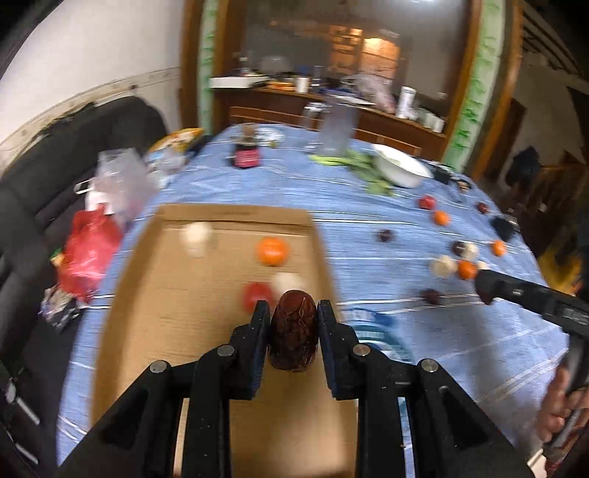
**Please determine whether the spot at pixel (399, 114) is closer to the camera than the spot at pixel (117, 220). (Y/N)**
N

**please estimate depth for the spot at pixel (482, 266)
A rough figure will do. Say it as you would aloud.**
two hundred ninety-five millimetres

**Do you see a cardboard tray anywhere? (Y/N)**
Y

